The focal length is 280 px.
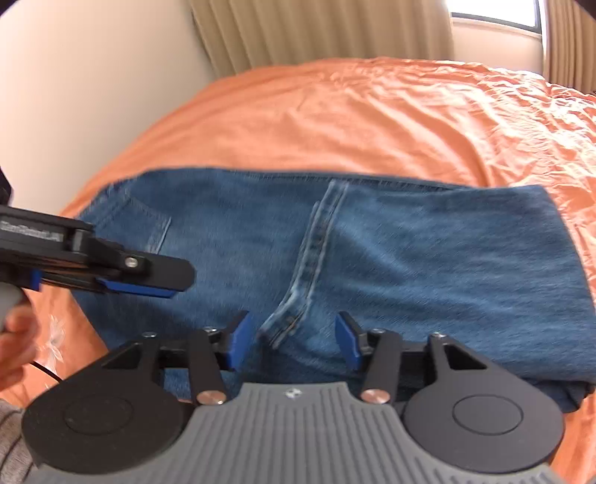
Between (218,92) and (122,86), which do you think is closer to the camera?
(218,92)

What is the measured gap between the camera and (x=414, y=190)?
26.1 centimetres

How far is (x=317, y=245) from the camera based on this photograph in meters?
0.250

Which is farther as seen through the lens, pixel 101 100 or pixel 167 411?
pixel 101 100

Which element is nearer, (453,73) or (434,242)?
(434,242)

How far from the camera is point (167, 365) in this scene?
0.079m

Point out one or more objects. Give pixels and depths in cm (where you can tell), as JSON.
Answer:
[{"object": "striped sleeve", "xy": [11, 439]}, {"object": "hems", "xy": [298, 283], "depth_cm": 22.5}]

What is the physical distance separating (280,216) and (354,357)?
0.216 meters

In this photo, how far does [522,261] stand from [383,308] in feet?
0.436

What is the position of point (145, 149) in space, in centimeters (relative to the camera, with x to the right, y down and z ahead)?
(-34.3, -23.0, 54.0)

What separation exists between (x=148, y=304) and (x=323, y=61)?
90.7 cm

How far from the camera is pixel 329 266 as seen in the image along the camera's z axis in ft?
0.756

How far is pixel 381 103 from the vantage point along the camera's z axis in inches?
16.94

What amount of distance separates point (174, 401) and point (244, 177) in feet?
1.043

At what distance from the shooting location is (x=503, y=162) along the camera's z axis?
10.56 inches

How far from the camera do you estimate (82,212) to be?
37.4 cm

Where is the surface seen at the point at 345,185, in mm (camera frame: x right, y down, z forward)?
(52, -69, 288)

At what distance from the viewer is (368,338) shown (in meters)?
0.093
